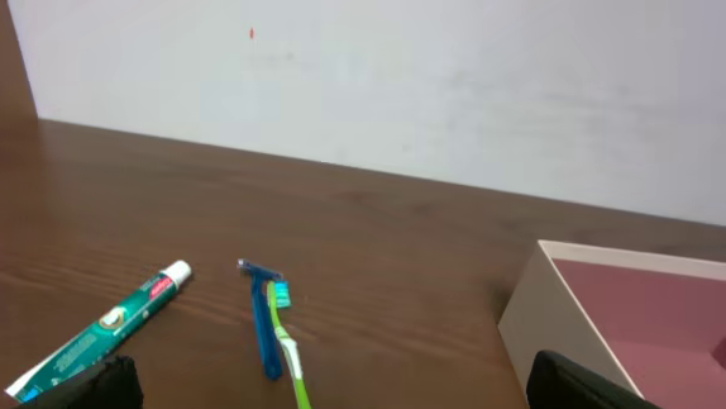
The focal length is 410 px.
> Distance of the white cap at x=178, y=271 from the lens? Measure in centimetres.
34.6
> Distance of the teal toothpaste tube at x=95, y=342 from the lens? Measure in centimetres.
28.2
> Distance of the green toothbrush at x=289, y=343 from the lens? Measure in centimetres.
30.6
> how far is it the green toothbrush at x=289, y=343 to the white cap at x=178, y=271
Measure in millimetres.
115
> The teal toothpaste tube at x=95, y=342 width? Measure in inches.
0.9
